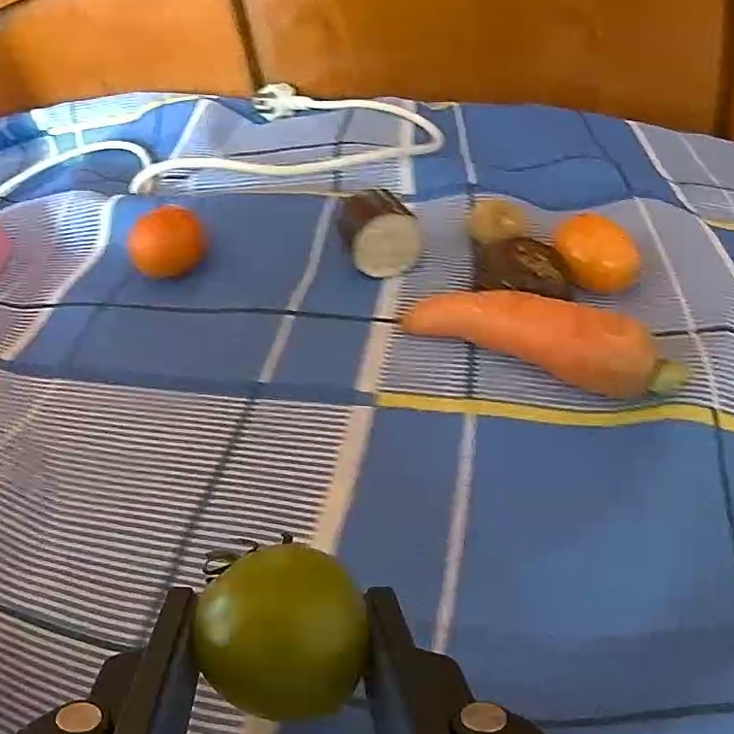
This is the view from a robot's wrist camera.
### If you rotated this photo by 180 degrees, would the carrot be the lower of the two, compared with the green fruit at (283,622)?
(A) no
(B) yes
B

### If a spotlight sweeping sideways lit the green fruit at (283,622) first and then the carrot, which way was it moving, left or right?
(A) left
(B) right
B

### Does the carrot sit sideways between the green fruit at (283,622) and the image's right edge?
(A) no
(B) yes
B

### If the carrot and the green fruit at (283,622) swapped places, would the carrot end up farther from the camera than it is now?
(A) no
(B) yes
A

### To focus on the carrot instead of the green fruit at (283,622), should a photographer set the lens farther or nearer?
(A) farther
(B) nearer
A

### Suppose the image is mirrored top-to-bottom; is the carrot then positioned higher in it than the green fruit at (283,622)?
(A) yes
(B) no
B

